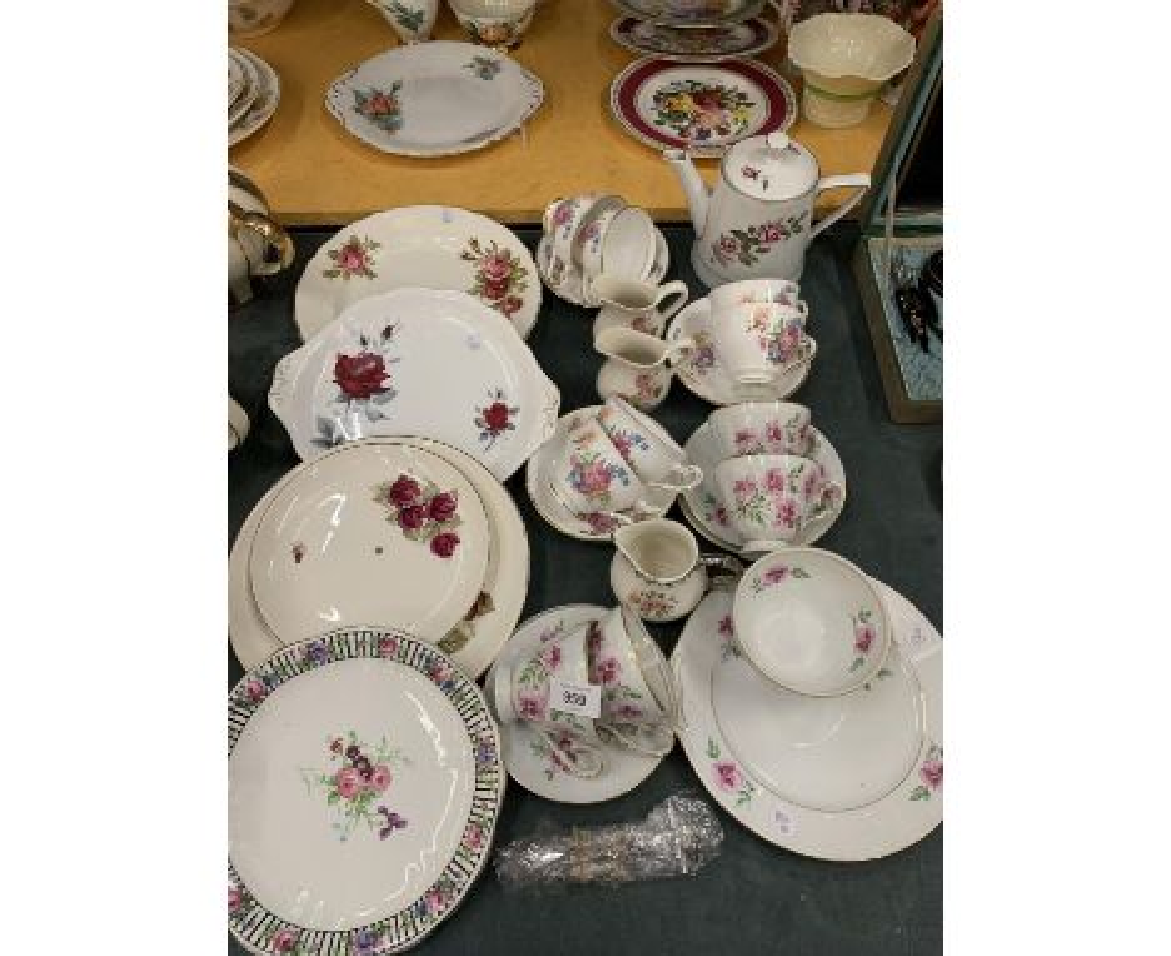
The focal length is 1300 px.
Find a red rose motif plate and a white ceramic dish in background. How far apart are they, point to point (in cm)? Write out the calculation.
Red rose motif plate: pixel (421, 264), depth: about 134.1 cm
White ceramic dish in background: pixel (456, 641), depth: about 109.4 cm
Offset in the image plane: about 36.5 cm
Depth offset = 134.1 - 109.4 = 24.7 cm
Total distance = sqrt(offset in the image plane^2 + depth offset^2) = sqrt(36.5^2 + 24.7^2) = 44.1 cm
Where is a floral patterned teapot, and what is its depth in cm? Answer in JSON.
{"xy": [759, 208], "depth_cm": 124.0}
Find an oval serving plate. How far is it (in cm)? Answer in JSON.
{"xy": [419, 381], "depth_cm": 123.9}
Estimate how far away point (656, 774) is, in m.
1.078
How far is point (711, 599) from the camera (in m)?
1.119
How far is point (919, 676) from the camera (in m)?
1.092
